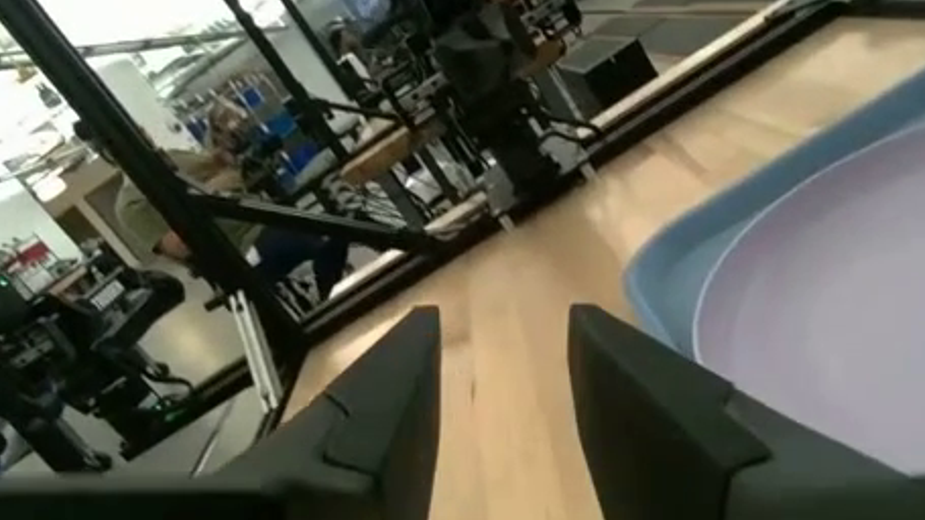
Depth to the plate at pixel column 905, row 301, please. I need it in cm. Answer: 33.0 cm
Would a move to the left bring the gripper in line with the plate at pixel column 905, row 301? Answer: No
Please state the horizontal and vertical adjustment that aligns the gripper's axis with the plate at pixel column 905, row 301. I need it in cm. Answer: Right: 21.8 cm / down: 9.9 cm
